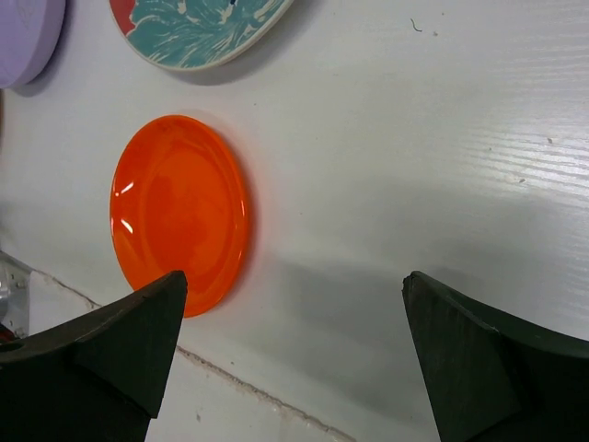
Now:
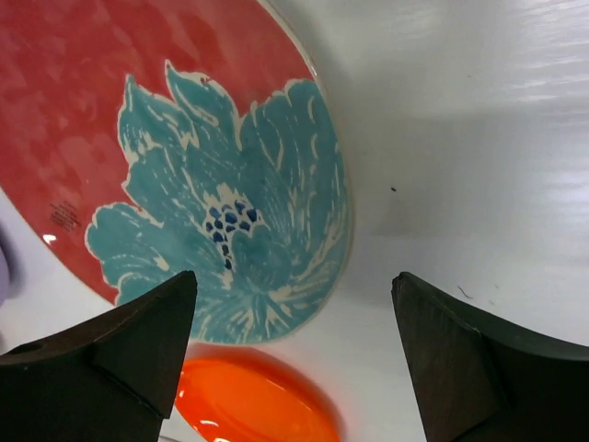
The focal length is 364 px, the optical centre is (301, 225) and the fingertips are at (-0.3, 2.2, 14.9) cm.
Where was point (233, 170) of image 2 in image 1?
out of view
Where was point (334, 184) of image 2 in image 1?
out of view
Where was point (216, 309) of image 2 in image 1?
[204, 41]
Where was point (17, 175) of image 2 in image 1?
out of view
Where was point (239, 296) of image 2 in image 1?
[229, 26]
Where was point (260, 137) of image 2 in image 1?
out of view
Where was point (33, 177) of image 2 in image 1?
out of view
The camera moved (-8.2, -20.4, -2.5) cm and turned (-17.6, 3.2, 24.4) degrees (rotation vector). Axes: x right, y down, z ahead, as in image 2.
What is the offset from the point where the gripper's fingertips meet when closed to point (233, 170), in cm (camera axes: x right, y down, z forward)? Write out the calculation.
Same point in image 1: out of view, so can't triangulate
Depth ≈ 17.1 cm
Right of the camera = (x - centre x) * depth / focal length = (233 - 301) * 17.1 / 364 = -3.2 cm
Down from the camera = (y - centre y) * depth / focal length = (170 - 225) * 17.1 / 364 = -2.6 cm
Offset = (right, down, depth) - fingertips = (-3.2, -2.6, 17.1) - (-0.3, 2.2, 14.9) = (-2.9, -4.8, 2.2) cm
Between the fingers? no
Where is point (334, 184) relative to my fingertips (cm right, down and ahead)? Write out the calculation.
Same point in image 1: out of view, so can't triangulate
Depth ≈ 15.2 cm
Right of the camera = (x - centre x) * depth / focal length = (334 - 301) * 15.2 / 364 = 1.4 cm
Down from the camera = (y - centre y) * depth / focal length = (184 - 225) * 15.2 / 364 = -1.7 cm
Offset = (right, down, depth) - fingertips = (1.4, -1.7, 15.2) - (-0.3, 2.2, 14.9) = (1.7, -3.9, 0.3) cm
Between the fingers? no
